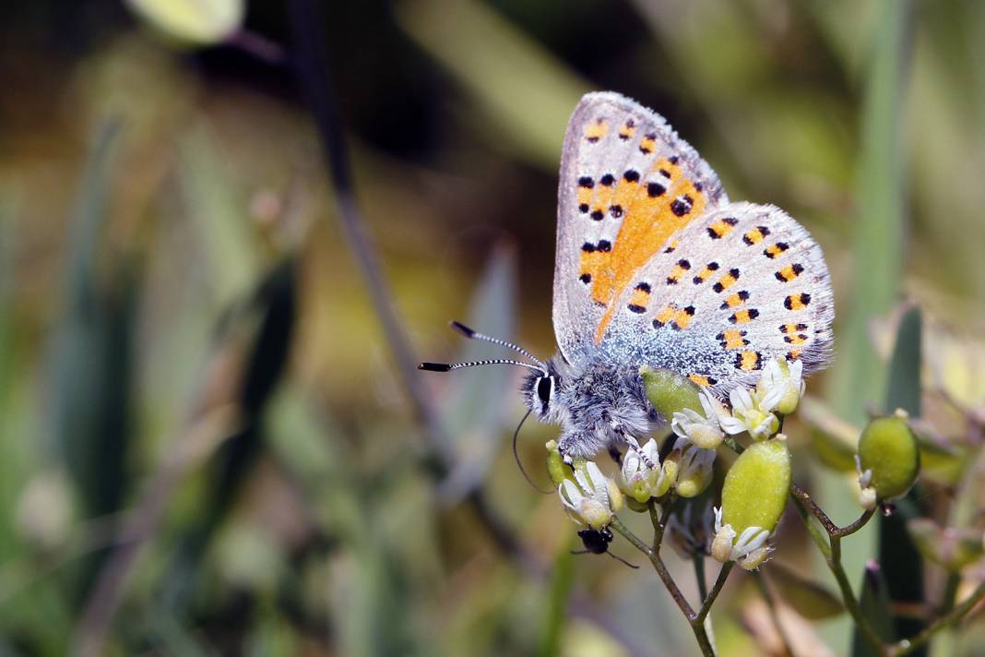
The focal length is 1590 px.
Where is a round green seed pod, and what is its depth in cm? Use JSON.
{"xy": [757, 486], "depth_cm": 7.5}
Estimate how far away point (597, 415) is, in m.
0.092
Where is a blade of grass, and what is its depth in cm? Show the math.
Pixel: (894, 526)
Endpoints: (908, 310), (914, 653)
Apparent span = sqrt((914 - 908)**2 + (653 - 310)**2) = 343 px
Actual span ~ 1.9 cm
Distance = focal length * actual span / apparent span = 1590 * 1.9 / 343 = 8.8 cm
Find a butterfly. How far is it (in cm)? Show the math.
Pixel: (662, 280)
Endpoints: (611, 449), (697, 154)
Apparent span = sqrt((697 - 611)**2 + (449 - 154)**2) = 307 px
Actual span ~ 1.9 cm
Distance = focal length * actual span / apparent span = 1590 * 1.9 / 307 = 9.8 cm
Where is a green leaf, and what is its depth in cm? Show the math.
Pixel: (483, 383)
Endpoints: (460, 497), (505, 247)
Apparent span = sqrt((505 - 460)**2 + (497 - 247)**2) = 254 px
Actual span ~ 2.0 cm
Distance = focal length * actual span / apparent span = 1590 * 2.0 / 254 = 12.5 cm
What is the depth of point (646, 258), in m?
0.100
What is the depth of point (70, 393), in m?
0.125
